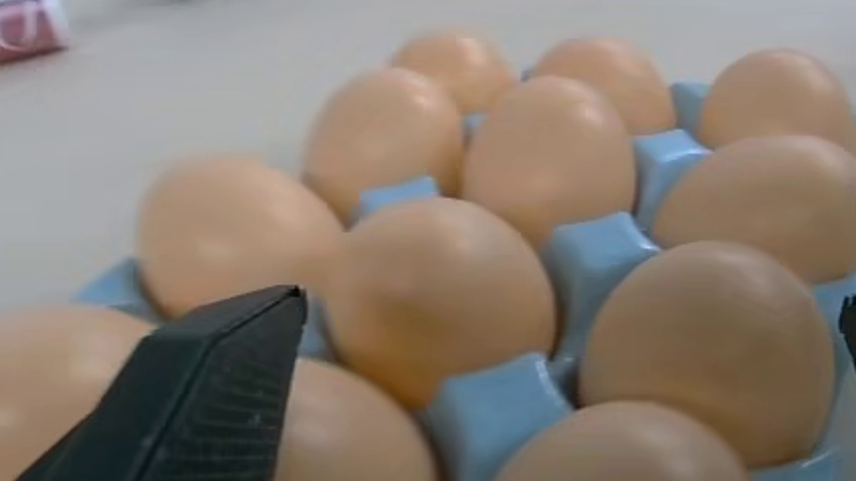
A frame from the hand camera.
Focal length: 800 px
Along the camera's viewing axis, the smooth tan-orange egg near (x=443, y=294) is 5 inches out.
